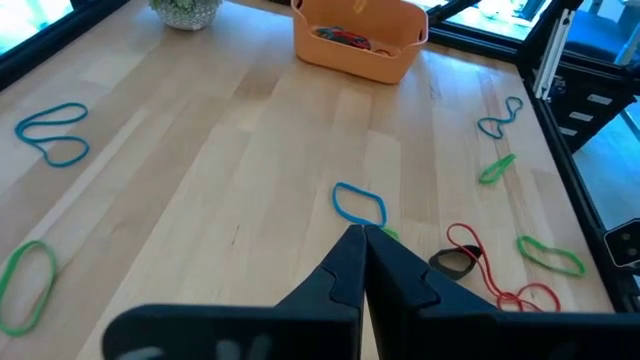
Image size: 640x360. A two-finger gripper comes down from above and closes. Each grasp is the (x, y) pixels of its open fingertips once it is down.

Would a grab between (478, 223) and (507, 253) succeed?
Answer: No

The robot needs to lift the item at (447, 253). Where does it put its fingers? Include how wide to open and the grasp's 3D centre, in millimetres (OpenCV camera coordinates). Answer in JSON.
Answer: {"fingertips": [[449, 240], [491, 281]], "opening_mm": 55, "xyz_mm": [150, 79, 330]}

